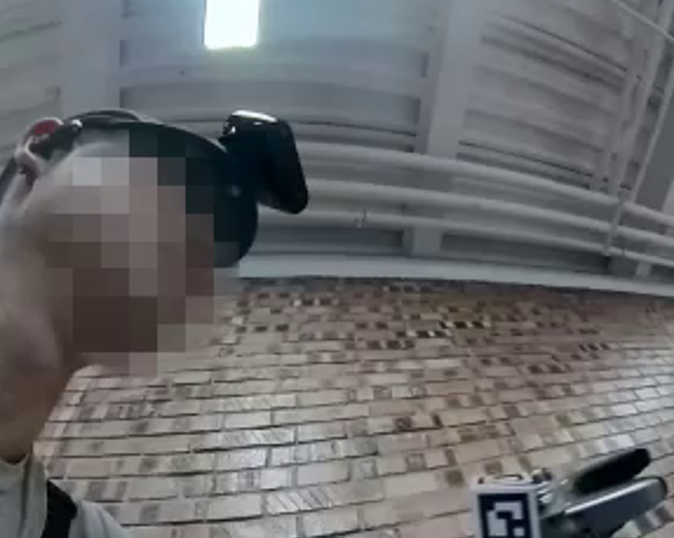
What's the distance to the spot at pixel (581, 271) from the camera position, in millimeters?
Close to 1905 millimeters.
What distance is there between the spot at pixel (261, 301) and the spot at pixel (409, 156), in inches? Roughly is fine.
It comes to 34 inches.
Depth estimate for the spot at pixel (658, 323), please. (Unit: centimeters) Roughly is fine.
It's about 132 centimeters away.
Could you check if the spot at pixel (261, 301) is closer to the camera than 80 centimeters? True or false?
false
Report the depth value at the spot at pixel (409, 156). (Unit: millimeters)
Around 1570 millimeters.
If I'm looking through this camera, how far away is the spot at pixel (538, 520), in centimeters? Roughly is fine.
I'd estimate 22 centimeters.
